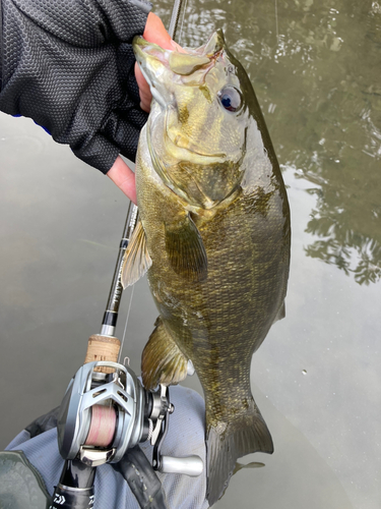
The camera is separated from the cork rod grip by 33 cm.
